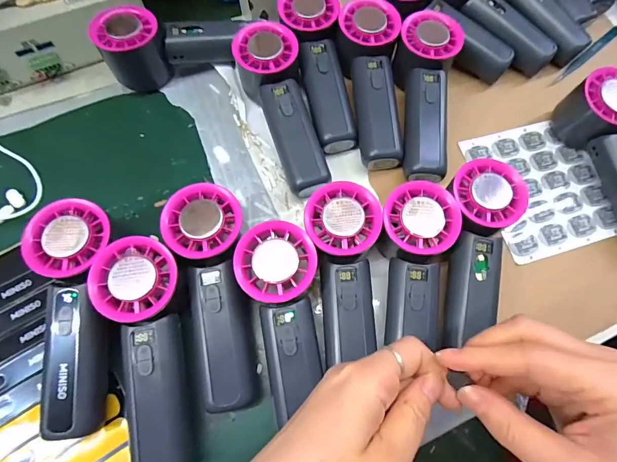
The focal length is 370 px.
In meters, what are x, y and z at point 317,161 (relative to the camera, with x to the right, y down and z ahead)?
(0.009, -0.059, 0.317)

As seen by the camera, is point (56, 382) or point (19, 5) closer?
point (56, 382)

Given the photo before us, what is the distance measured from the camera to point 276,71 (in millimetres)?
333

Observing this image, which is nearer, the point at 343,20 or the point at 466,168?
the point at 466,168

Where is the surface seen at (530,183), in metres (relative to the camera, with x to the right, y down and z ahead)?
(0.208, -0.045, 0.338)

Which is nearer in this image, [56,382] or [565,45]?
[56,382]

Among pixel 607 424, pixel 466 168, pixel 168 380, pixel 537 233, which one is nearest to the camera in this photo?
pixel 607 424

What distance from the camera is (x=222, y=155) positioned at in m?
0.352

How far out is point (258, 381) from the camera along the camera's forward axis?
0.283m

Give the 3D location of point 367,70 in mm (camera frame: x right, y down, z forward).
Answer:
(54, -146, 336)

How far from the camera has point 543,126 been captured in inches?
14.11

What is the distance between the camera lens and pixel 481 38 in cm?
35.9

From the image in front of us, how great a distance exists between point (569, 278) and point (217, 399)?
0.300m

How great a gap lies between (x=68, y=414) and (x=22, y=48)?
12.58 inches

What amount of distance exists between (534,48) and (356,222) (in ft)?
0.895

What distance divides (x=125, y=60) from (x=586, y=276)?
453mm

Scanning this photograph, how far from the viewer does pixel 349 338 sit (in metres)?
0.260

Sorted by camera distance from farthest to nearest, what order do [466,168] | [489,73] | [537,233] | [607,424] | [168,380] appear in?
[489,73], [537,233], [466,168], [168,380], [607,424]

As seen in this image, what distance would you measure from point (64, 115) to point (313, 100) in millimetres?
239

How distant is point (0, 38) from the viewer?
34.6 centimetres

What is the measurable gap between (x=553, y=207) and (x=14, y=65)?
518mm

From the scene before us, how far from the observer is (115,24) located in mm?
340

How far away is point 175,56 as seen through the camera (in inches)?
14.31
